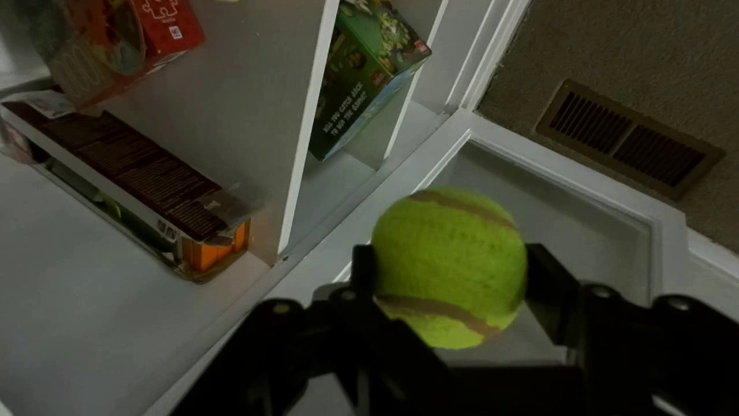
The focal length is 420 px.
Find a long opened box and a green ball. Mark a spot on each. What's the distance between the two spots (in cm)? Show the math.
Long opened box: pixel (133, 172), depth ≈ 48.2 cm
Green ball: pixel (447, 263), depth ≈ 14.1 cm
Difference across the image ≈ 30.4 cm
Depth difference = 48.2 − 14.1 = 34.1 cm
Total distance = √(difference across the image² + depth difference²) = √(30.4² + 34.1²) = 45.7 cm
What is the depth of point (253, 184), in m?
0.479
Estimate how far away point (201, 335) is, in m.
0.458
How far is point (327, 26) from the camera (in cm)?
35.0
